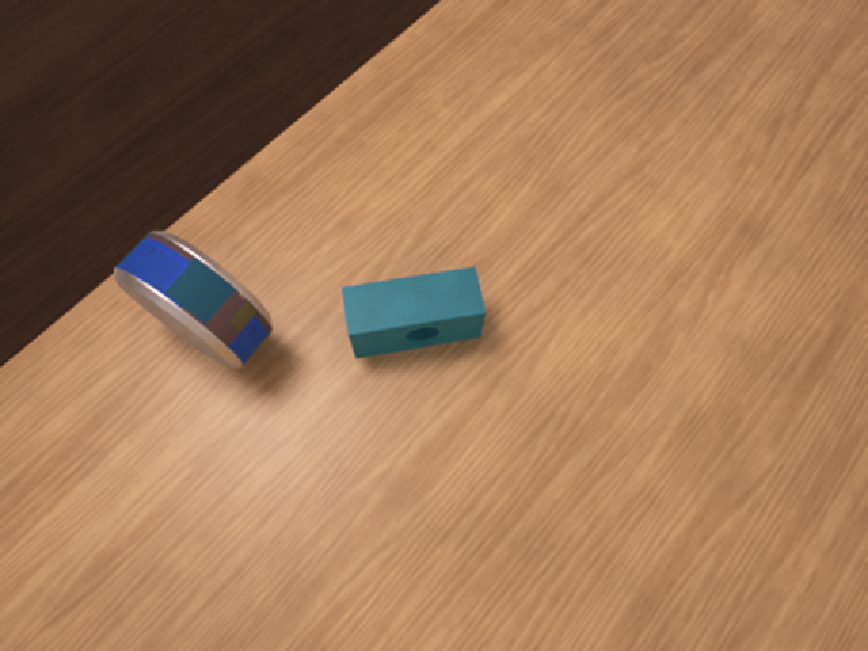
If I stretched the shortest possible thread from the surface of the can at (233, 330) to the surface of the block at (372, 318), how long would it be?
Approx. 4.2 cm
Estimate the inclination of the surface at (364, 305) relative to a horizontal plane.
Approx. 0 deg
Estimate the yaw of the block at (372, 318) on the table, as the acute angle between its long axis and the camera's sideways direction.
Approx. 10 deg
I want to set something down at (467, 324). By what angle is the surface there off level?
Approx. 90 deg
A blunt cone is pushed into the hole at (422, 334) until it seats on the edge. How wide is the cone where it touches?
Approx. 2.0 cm
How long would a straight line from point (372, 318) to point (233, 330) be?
Approx. 7.5 cm
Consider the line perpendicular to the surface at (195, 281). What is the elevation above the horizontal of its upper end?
Approx. 68 deg
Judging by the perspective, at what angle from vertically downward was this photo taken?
Approx. 22 deg
